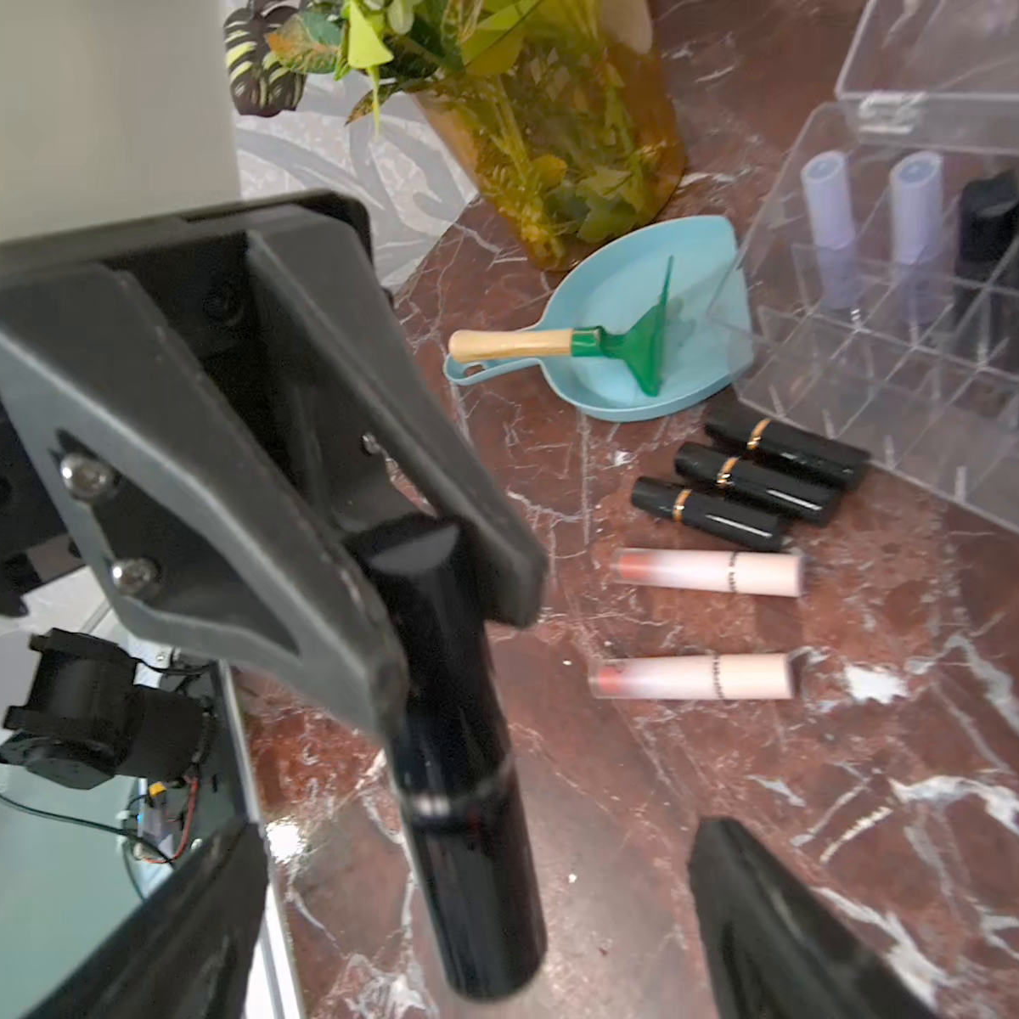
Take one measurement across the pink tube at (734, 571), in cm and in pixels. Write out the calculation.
Real size: about 9.1 cm
Opposite edges: (612, 562), (802, 576)
Size in pixels = sqrt((802 - 612)^2 + (576 - 562)^2) = 191 px
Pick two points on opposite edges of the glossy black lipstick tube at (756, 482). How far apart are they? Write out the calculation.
Real size: about 8.0 cm
Opposite edges: (676, 454), (834, 510)
Size in pixels = sqrt((834 - 676)^2 + (510 - 454)^2) = 168 px
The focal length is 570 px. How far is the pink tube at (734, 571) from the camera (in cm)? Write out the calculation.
Distance = focal length * real size / size in pixels = 570 * 9.1 / 191 = 27.2 cm
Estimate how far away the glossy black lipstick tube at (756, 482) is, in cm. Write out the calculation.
Distance = focal length * real size / size in pixels = 570 * 8.0 / 168 = 27.1 cm
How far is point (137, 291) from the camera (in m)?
0.09
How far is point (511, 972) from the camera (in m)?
0.09
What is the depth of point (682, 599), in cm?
30.2
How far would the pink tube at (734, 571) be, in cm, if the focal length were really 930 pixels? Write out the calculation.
Distance = focal length * real size / size in pixels = 930 * 9.1 / 191 = 44.3 cm
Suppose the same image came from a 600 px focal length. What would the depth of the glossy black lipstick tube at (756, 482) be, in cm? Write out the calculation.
Distance = focal length * real size / size in pixels = 600 * 8.0 / 168 = 28.6 cm
